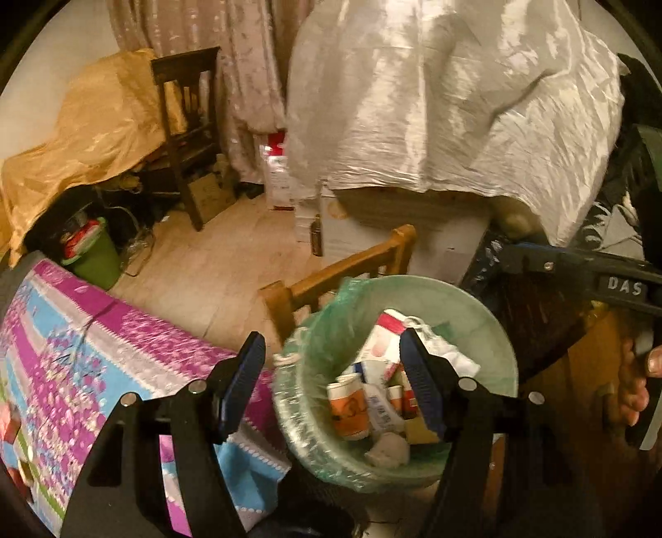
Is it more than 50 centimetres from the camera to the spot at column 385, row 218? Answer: Yes.
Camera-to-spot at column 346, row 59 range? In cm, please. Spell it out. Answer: Thirty-nine centimetres.
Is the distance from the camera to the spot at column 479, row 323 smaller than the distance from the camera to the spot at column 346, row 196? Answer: Yes.
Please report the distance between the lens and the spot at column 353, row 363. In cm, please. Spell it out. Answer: Thirty-five centimetres.
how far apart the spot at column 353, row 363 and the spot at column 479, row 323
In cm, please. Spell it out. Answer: Eighteen centimetres.
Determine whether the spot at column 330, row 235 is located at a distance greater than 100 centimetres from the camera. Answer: No.
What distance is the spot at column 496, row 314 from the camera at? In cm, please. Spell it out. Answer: Sixty-four centimetres.
